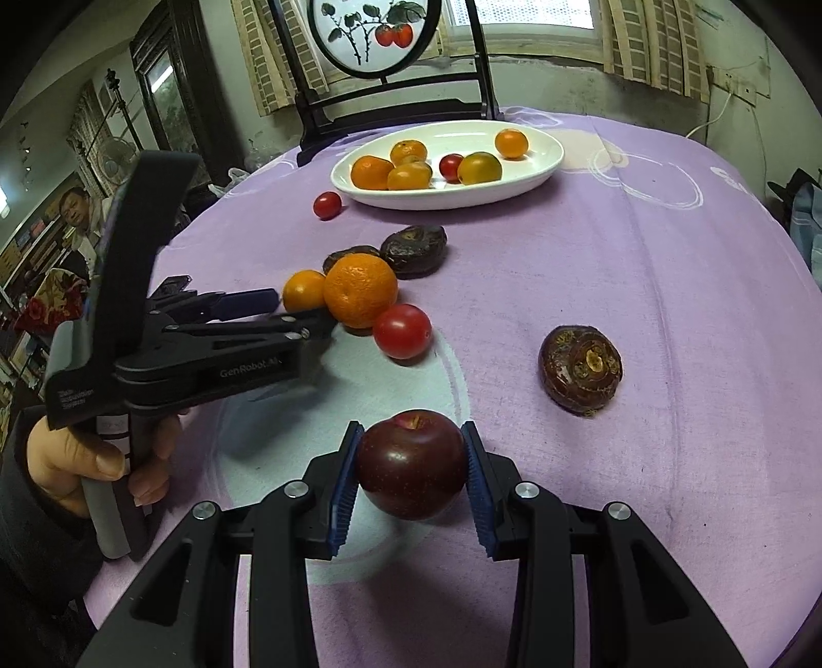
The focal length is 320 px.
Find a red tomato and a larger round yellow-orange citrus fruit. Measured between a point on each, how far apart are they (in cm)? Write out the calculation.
Red tomato: pixel (400, 330), depth ≈ 15.7 cm
Larger round yellow-orange citrus fruit: pixel (360, 286), depth ≈ 16.9 cm
Offset across the image ≈ 3.4 cm
Depth offset = 16.9 − 15.7 = 1.2 cm
Total distance = √(offset across the image² + depth offset²) = √(3.4² + 1.2²) = 3.6 cm
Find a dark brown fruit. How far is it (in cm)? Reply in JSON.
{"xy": [580, 365], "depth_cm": 12.5}
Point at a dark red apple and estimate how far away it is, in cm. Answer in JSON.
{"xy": [412, 458], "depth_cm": 9.0}
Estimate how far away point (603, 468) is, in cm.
11.3
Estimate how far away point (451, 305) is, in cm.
19.0
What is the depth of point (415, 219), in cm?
26.1
